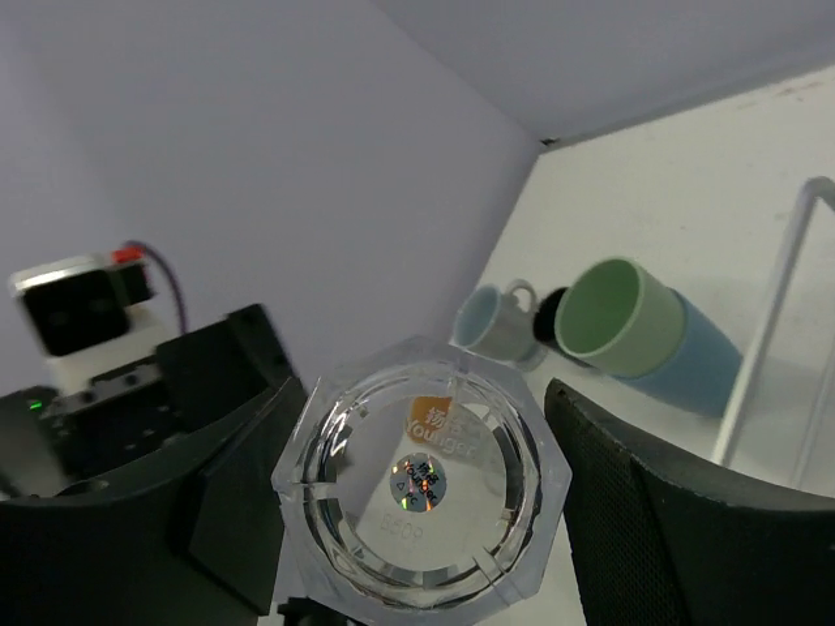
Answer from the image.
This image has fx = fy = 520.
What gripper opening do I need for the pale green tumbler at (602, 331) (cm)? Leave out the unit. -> 8.9
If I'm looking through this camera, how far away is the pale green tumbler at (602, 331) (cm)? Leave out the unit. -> 39.9
